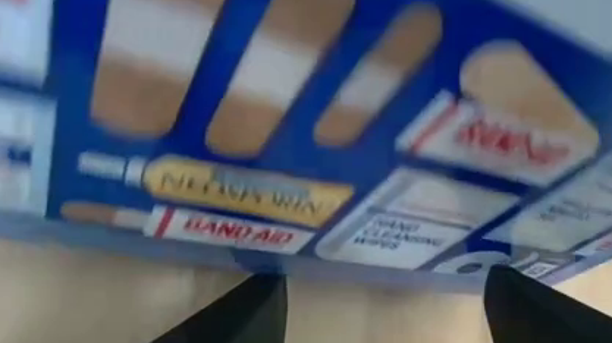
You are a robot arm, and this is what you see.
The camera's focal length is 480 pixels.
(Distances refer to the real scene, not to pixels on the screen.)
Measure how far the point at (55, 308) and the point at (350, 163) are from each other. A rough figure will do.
My estimate is 8 centimeters.
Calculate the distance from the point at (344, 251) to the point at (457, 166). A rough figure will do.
Straight line: 3 centimeters.
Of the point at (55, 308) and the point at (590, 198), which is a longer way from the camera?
The farther one is the point at (55, 308).
